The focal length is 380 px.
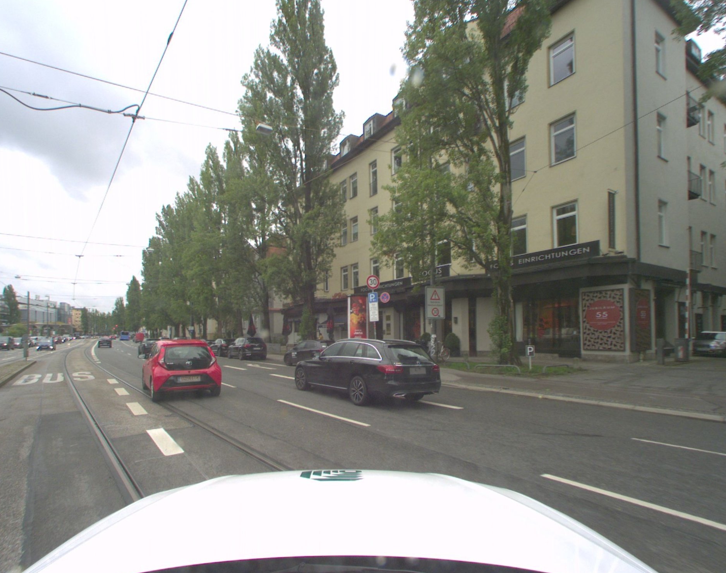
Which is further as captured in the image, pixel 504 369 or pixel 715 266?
pixel 715 266

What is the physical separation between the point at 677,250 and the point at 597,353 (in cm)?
759

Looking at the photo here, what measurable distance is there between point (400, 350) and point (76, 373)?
14.4 meters

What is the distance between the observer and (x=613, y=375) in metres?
13.8

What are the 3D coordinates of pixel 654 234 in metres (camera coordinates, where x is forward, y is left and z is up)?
(19.78, -13.70, 2.31)

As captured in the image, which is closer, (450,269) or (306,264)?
(450,269)

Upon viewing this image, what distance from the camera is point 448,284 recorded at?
22.8 m

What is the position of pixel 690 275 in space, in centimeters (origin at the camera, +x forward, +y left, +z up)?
(2134, -1668, 44)

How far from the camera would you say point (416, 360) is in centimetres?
762

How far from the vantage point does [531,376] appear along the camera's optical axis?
13.5 metres

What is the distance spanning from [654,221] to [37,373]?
28.8 meters

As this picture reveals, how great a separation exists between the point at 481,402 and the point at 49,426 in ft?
28.4

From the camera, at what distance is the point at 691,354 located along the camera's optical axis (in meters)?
21.6

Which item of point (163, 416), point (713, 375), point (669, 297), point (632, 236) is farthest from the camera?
point (669, 297)

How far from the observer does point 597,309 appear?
738 inches

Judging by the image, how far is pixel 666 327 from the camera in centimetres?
2119

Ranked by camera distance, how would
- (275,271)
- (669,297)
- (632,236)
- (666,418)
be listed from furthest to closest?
1. (275,271)
2. (669,297)
3. (632,236)
4. (666,418)

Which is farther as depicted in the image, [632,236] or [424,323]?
[424,323]

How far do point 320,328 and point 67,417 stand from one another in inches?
1217

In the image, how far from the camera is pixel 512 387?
1111 centimetres

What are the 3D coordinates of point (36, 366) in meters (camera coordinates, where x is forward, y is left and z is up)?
(18.01, 17.43, -4.12)

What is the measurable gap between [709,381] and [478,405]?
8.56m

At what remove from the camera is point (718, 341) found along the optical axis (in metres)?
22.1
